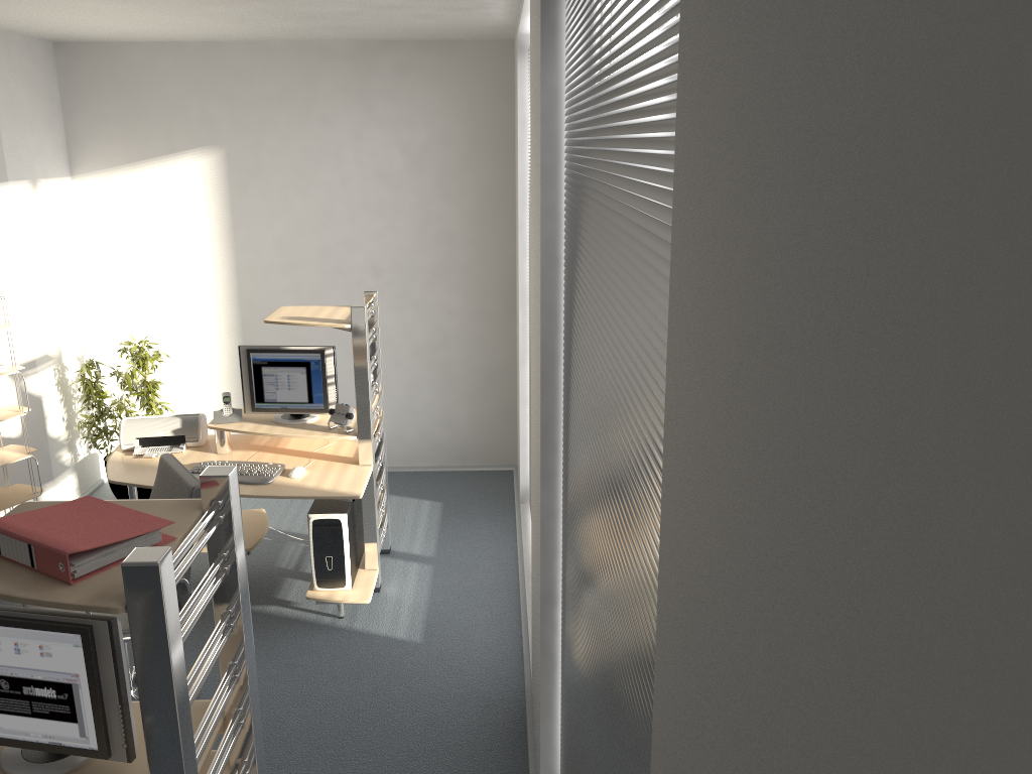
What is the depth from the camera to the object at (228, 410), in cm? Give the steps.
Edges: (226, 392), (226, 423)
Actual span parallel to the image plane ≈ 17.1 cm
Apparent span = 423 - 392 = 31 px
Focal length ≈ 890 px
Depth = focal length × actual span / apparent span = 890 × 17.1 / 31 = 490.9 cm
